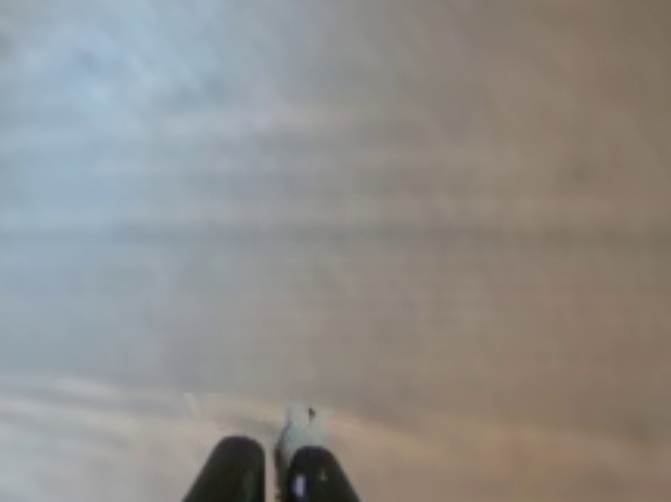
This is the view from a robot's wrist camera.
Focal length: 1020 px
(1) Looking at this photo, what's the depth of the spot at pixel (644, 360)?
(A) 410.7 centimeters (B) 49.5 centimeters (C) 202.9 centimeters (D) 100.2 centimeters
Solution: B
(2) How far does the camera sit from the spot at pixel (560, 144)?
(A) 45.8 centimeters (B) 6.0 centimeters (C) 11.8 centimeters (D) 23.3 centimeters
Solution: A
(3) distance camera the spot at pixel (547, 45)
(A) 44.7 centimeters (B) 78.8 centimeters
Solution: A
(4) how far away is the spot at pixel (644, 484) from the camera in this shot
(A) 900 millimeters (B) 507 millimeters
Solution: B
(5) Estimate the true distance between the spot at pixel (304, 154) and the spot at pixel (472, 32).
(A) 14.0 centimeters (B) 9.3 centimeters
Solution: B
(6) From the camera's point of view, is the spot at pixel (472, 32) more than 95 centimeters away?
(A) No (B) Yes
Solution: A
